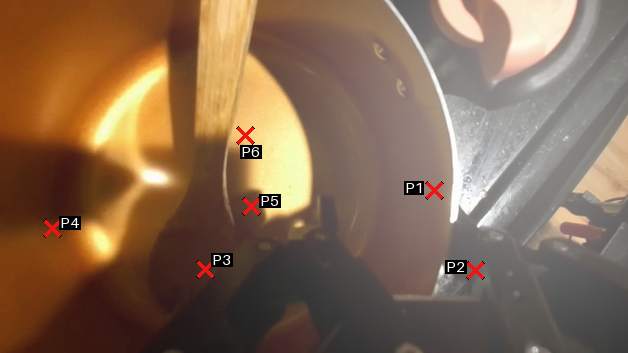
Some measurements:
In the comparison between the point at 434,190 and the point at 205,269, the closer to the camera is the point at 434,190.
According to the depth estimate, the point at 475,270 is 11.1 centimeters from the camera.
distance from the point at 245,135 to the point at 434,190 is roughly 12.5 centimeters
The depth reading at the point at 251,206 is 23.6 centimeters.
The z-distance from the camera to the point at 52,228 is 20.1 centimeters.
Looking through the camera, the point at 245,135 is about 23.3 centimeters away.
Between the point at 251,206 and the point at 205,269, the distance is 4.9 centimeters.
